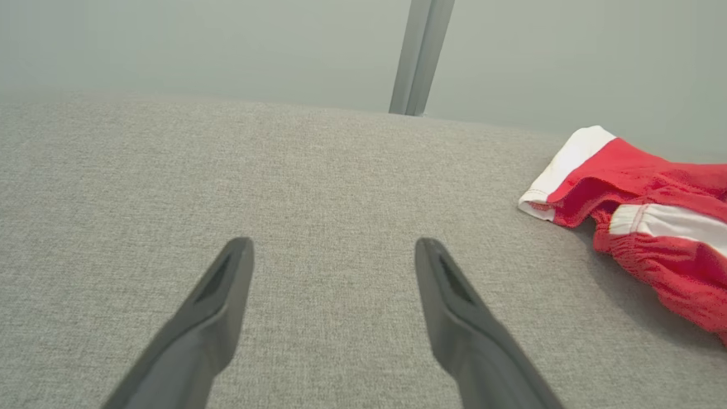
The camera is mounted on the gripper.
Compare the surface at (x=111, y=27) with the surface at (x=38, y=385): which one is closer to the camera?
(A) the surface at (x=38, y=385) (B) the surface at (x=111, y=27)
A
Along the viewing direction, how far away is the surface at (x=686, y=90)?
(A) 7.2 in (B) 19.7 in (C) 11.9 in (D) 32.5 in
D
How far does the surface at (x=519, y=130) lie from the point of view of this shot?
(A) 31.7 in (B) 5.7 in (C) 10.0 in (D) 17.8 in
D
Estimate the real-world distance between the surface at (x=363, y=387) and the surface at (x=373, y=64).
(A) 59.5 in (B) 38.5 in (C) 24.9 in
C
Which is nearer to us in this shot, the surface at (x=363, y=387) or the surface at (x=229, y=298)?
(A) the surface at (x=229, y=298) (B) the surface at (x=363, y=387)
A
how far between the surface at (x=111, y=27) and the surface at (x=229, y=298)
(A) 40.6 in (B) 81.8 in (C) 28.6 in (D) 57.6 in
C
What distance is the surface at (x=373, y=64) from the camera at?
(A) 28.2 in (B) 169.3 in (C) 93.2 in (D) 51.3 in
A
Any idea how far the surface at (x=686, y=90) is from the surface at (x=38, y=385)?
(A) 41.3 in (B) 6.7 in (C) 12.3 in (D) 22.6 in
A
